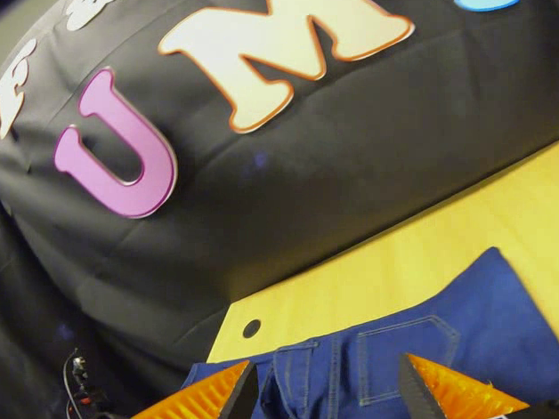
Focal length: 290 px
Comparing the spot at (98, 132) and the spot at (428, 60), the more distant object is the spot at (98, 132).
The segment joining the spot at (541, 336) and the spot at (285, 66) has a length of 55 centimetres.
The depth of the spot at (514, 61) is 32 centimetres.
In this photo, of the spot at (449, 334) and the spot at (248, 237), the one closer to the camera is the spot at (449, 334).
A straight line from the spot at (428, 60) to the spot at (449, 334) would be 48 centimetres long.
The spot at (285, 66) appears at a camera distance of 44 centimetres.
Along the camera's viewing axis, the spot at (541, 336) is 15 centimetres out.
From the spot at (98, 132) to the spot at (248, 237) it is 45 centimetres.
